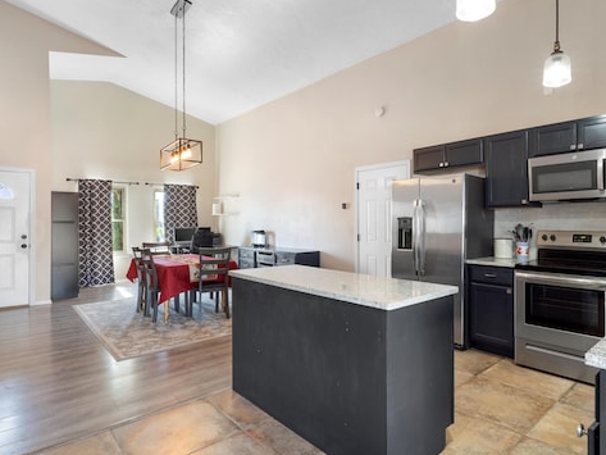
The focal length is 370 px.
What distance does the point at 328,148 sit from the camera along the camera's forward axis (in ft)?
19.1

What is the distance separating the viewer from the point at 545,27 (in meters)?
3.33

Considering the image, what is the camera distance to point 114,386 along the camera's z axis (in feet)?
10.0

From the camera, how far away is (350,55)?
200 inches

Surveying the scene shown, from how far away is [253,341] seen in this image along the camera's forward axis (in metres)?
2.67

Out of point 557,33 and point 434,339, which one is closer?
point 434,339

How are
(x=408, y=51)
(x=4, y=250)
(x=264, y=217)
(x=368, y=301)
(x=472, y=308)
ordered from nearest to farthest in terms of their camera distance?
(x=368, y=301), (x=472, y=308), (x=408, y=51), (x=4, y=250), (x=264, y=217)

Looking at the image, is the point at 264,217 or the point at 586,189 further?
the point at 264,217

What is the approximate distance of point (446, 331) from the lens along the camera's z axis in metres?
2.02

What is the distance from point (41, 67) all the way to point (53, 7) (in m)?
0.93

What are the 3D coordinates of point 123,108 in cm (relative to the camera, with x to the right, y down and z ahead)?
(-363, -245, 791)

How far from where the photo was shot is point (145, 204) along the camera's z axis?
325 inches

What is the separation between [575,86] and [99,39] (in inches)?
258

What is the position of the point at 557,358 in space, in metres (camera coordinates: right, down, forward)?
(2.07, 1.06, 2.88)

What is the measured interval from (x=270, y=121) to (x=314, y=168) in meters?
1.69

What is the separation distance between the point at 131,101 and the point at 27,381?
6.28 meters

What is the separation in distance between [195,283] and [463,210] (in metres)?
3.34

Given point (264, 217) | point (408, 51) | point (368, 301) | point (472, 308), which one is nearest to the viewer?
point (368, 301)

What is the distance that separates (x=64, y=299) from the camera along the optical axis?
21.1 ft

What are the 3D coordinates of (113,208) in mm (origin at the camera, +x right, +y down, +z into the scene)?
(-3898, -413, 8105)

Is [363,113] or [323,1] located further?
[363,113]

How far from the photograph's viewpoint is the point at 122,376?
324 centimetres

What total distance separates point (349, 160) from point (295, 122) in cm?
157
